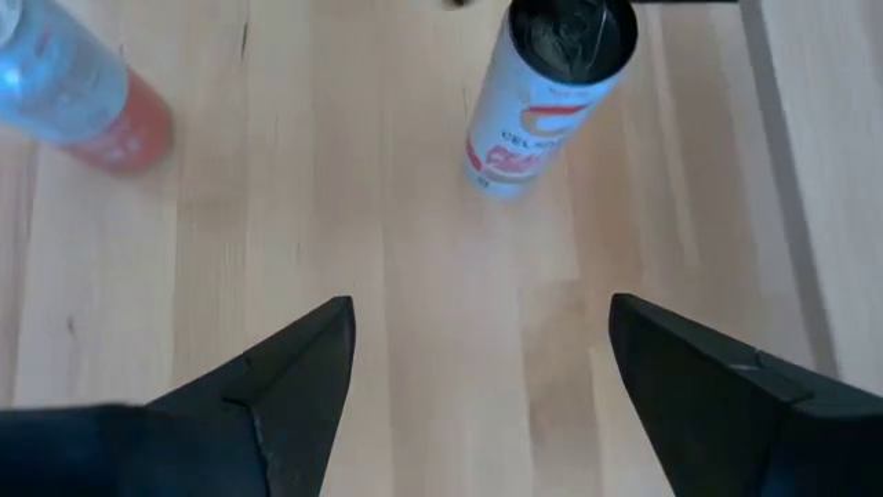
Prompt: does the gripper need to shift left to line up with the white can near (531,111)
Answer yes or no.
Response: No.

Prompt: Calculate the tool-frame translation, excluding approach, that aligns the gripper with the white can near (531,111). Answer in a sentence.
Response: Move the gripper 3.0 cm to the right and 4.2 cm up.

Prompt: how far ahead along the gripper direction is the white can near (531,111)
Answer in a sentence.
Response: For the fingertips to be even with the white can near (531,111), the arm must advance 11.5 cm.

